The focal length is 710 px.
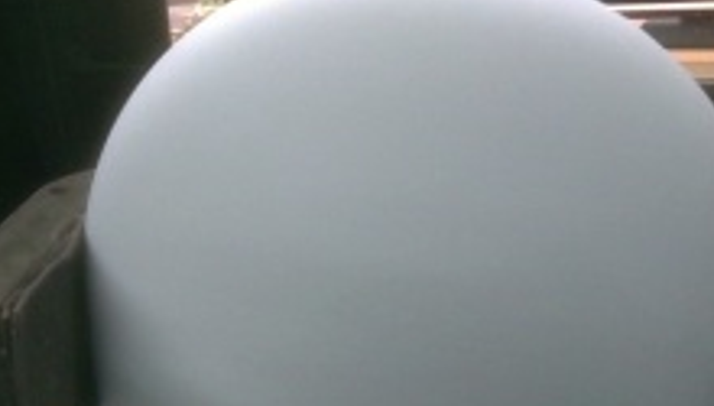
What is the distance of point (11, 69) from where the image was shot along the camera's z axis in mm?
1288

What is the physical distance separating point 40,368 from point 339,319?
31 millimetres

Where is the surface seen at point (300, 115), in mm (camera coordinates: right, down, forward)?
(-6, -9, 70)

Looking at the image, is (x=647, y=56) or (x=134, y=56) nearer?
(x=647, y=56)

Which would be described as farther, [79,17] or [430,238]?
[79,17]

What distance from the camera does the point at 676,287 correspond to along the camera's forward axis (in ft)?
0.23

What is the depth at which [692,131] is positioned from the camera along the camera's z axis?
74 mm

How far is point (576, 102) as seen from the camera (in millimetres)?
70

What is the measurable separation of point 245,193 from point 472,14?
2.9 centimetres

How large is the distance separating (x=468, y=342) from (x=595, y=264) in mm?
14

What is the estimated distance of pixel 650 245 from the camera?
7.0 centimetres

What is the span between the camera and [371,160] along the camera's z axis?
0.07 meters

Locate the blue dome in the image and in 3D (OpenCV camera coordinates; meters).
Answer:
[423, 258], at (0.006, 0.005, 0.067)

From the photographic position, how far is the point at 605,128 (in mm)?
70

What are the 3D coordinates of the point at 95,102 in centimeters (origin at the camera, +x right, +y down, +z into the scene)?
(-51.1, -19.7, 134.1)

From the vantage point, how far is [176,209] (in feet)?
0.24

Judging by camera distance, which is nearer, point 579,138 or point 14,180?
point 579,138
